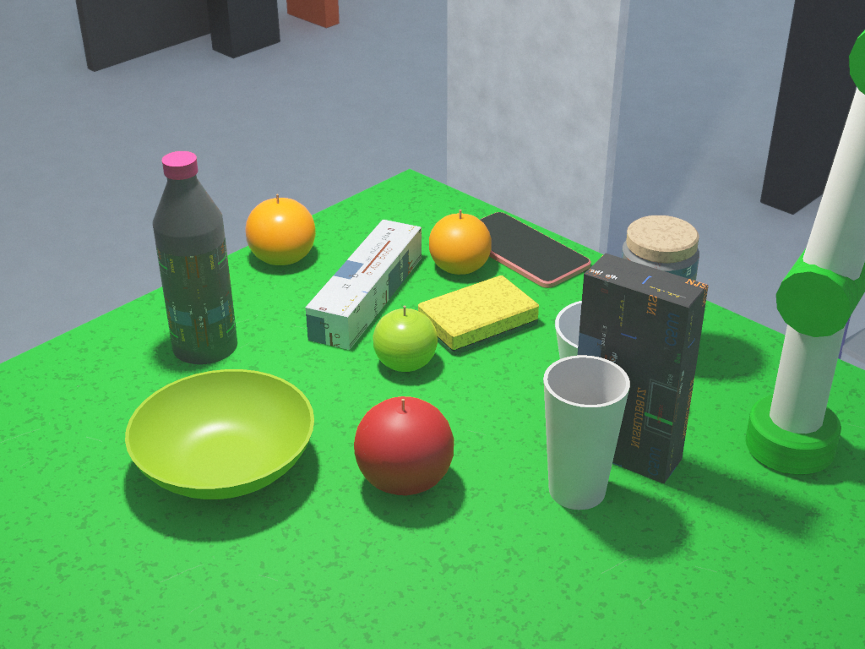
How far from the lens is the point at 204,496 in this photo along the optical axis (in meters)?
0.94

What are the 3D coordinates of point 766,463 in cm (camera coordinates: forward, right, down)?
(100.3, 28.3, 11.8)

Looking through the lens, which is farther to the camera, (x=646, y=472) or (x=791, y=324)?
(x=646, y=472)

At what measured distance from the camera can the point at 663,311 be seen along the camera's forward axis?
0.91 meters

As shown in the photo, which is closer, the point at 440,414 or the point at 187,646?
the point at 187,646

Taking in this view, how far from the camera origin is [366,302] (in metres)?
1.16

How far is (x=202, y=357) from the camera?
1.13 m

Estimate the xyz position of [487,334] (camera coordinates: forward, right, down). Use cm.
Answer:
(115.2, 5.4, 0.9)

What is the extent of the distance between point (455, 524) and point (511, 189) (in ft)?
5.92

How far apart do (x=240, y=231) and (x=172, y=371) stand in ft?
6.81

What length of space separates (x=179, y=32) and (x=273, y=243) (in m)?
3.25

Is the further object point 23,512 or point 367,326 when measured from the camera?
point 367,326

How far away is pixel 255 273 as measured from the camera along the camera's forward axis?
1268 mm

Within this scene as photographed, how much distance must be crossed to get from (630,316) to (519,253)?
1.218 feet

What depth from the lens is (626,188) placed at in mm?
3353

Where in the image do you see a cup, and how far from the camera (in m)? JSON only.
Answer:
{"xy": [582, 427], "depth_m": 0.907}

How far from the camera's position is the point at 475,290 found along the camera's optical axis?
1192 mm

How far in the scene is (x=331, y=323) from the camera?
114.0cm

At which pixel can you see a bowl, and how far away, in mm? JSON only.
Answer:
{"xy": [220, 433], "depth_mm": 1042}
